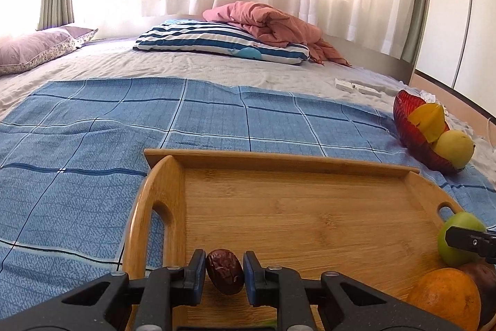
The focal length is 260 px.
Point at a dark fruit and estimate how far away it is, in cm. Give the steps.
Pixel: (224, 270)
Edges: (214, 250), (236, 293)
Span in pixels = sqrt((236 - 214)^2 + (293 - 250)^2) = 48 px
True span: about 2.9 cm
Depth = focal length * true span / span in pixels = 260 * 2.9 / 48 = 15.7 cm
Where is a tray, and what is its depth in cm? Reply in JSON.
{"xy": [368, 221], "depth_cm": 23.3}
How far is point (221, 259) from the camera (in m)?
0.149
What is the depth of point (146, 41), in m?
0.861
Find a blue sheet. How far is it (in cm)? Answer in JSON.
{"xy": [43, 195], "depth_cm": 21.2}
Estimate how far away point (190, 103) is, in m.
0.408
